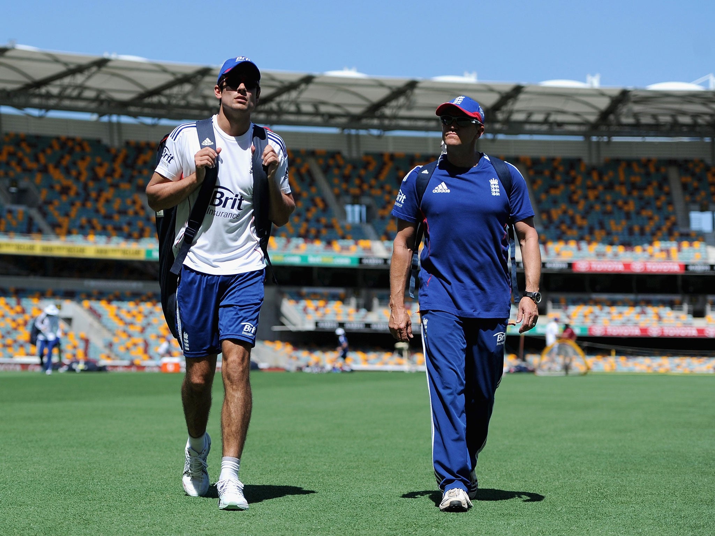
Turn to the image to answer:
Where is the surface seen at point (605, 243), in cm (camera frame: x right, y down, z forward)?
(1220, -123, 3997)

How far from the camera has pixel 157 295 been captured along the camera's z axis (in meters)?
37.8

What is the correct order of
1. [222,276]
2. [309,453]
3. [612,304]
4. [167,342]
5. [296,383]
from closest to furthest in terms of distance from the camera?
1. [222,276]
2. [309,453]
3. [296,383]
4. [167,342]
5. [612,304]

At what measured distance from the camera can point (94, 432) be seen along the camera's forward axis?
8.06m

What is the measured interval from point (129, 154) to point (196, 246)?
1500 inches

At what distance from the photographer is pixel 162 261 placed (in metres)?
4.67

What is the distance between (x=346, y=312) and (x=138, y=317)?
30.7 feet

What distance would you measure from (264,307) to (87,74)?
1293 centimetres

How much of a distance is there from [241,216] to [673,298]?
37824 millimetres

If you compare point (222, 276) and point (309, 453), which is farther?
point (309, 453)

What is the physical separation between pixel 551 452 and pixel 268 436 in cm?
284

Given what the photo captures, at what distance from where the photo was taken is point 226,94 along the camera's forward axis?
4.65 metres

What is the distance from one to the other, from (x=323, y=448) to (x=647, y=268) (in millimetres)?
33331

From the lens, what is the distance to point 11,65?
32938 millimetres

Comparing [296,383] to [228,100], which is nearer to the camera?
[228,100]

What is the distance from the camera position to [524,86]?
3531 centimetres

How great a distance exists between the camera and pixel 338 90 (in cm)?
3650

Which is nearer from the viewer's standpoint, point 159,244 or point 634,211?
point 159,244

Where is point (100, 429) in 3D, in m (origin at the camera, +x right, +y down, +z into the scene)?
(-2.66, 1.68, 8.41)

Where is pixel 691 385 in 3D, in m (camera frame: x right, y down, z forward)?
(8.22, 2.90, 20.00)

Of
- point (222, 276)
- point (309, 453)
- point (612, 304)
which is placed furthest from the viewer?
point (612, 304)

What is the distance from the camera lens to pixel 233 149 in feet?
15.4

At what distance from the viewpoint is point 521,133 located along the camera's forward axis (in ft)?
129
